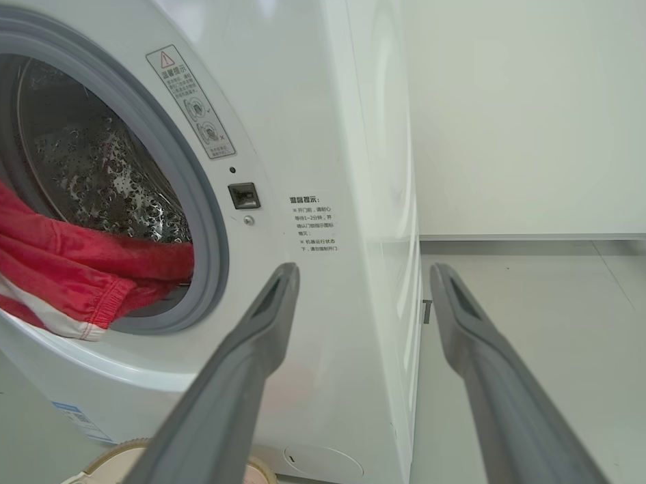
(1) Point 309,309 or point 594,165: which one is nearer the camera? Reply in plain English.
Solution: I'd say point 309,309.
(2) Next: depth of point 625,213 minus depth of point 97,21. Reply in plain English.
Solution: 51.5 cm more distance.
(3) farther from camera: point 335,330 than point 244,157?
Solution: yes
